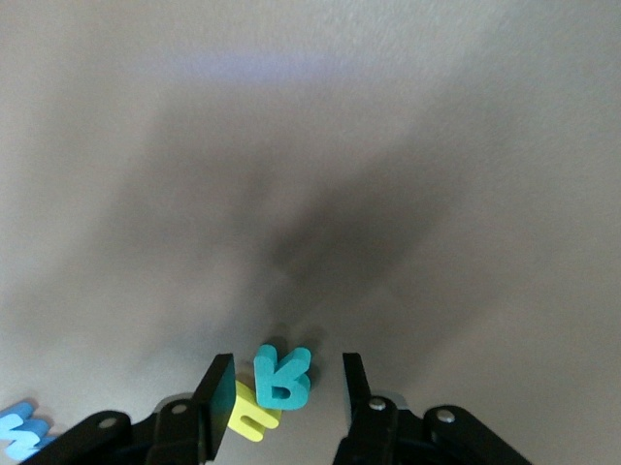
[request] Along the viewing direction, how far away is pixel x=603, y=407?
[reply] 17.2 centimeters
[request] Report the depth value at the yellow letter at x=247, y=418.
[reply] 19.3 centimeters
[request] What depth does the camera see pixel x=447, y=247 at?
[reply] 14.6 centimeters
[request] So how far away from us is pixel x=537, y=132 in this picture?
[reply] 12.5 centimeters
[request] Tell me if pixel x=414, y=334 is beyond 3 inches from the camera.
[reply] yep
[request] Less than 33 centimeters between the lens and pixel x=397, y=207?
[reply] yep
